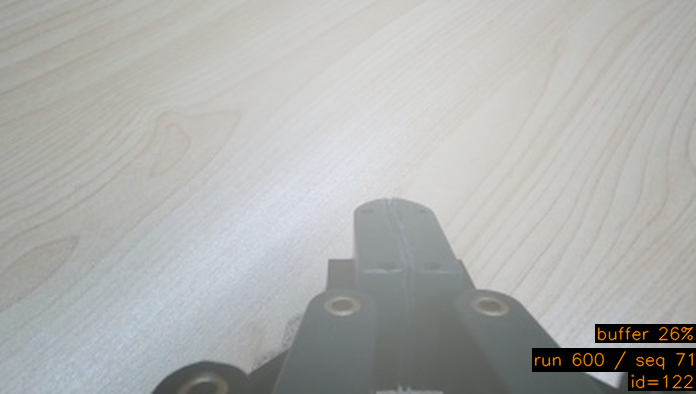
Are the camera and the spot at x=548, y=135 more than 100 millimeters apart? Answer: Yep
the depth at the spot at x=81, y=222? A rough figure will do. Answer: Approximately 133 millimeters
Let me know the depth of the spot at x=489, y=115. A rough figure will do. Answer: Approximately 173 millimeters
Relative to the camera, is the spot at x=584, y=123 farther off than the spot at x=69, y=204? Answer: Yep
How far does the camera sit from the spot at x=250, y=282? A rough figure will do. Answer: Approximately 131 millimeters
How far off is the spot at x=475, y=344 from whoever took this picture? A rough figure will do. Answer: Approximately 65 millimeters
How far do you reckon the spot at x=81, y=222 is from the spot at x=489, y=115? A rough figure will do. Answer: Approximately 149 millimeters
